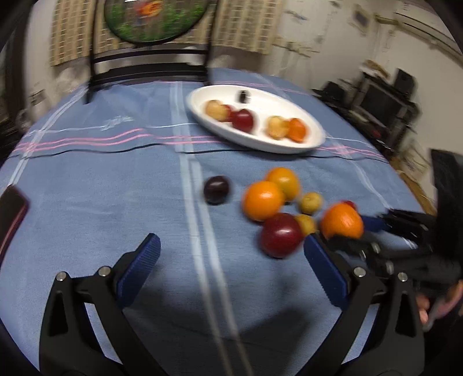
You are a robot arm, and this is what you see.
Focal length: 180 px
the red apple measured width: 4 centimetres
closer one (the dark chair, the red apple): the red apple
